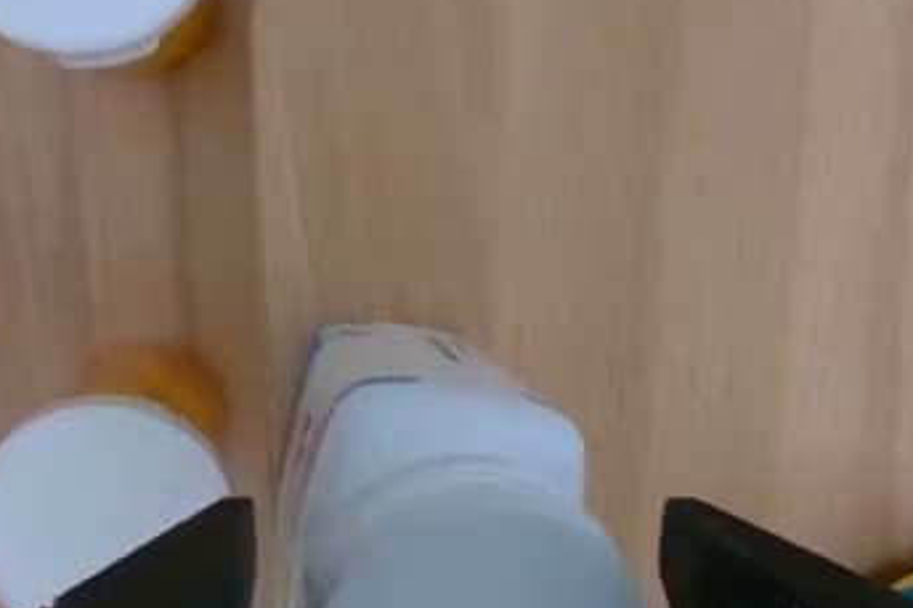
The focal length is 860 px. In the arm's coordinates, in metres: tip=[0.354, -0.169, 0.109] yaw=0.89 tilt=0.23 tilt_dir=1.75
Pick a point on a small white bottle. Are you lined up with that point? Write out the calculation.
Small white bottle: at (465, 601)
Where the gripper would land: (470, 528)
Gap right in the picture ~ -0.004 m
Gap up in the picture ~ -0.002 m
Picture right, in the arm's axes = (cos(yaw), sin(yaw)) = (cos(0.89), sin(0.89)) = (0.629, 0.777)
Picture up, in the arm's axes = (-sin(yaw), cos(yaw)) = (-0.777, 0.629)
Move = gap right * picture right + gap up * picture up = -0.004 * (0.629, 0.777) + (-0.002) * (-0.777, 0.629) = (-0.001, -0.004) m
New position = tip + move = (0.354, -0.169) + (-0.001, -0.004) = (0.353, -0.173) m
Length of the move = sqrt((-0.001)**2 + (-0.004)**2) = 0.004 m
Lined up (within 0.02 m)? 0.004 < 0.02, so yes
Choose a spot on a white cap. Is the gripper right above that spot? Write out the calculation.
White cap: at (102, 473)
Where the gripper would land: (470, 528)
Gap right in the picture ~ -0.052 m
Gap up in the picture ~ -0.004 m
Picture right, in the arm's axes = (cos(yaw), sin(yaw)) = (cos(0.89), sin(0.89)) = (0.629, 0.777)
Picture up, in the arm's axes = (-sin(yaw), cos(yaw)) = (-0.777, 0.629)
Move = gap right * picture right + gap up * picture up = -0.052 * (0.629, 0.777) + (-0.004) * (-0.777, 0.629) = (-0.030, -0.043) m
New position = tip + move = (0.354, -0.169) + (-0.030, -0.043) = (0.324, -0.212) m
Length of the move = sqrt((-0.030)**2 + (-0.043)**2) = 0.052 m
Lined up (within 0.02 m)? 0.052 >= 0.02, so no
